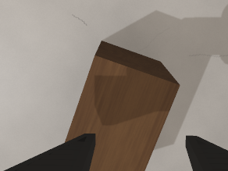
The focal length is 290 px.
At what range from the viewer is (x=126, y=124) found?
0.490 ft

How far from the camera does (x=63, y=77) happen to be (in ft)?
0.693

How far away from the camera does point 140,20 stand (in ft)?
0.656

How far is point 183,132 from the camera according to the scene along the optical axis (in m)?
0.221

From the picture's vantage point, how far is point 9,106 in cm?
21.7

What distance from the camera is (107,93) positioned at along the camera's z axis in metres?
0.145

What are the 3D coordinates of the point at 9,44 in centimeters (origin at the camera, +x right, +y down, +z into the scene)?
(-7.3, -2.9, 20.5)

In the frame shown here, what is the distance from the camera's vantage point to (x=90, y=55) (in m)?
0.207

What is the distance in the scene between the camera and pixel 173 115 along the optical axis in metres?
0.218

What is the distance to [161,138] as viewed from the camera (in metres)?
0.223
